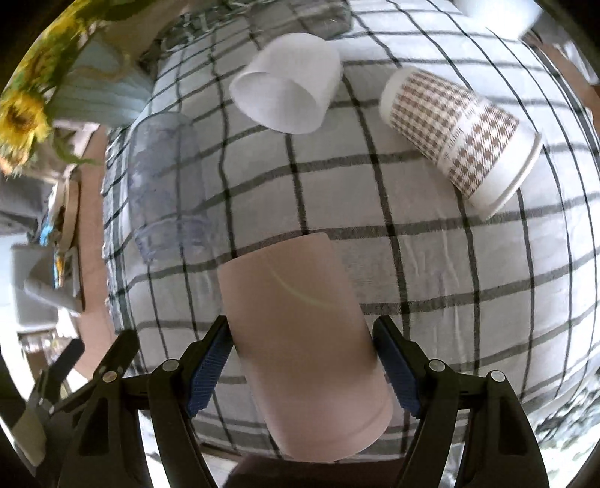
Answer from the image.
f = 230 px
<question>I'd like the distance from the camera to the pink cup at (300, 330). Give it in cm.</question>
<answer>roughly 8.9 centimetres</answer>
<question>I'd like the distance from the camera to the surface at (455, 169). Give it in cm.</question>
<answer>roughly 9.9 centimetres</answer>
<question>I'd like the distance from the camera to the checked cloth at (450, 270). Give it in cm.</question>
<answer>roughly 13.3 centimetres</answer>
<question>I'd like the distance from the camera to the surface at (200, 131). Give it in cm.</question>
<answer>roughly 19.3 centimetres</answer>
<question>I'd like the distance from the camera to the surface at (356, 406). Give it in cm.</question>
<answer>roughly 8.2 centimetres</answer>
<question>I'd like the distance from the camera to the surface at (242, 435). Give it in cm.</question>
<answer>roughly 18.0 centimetres</answer>
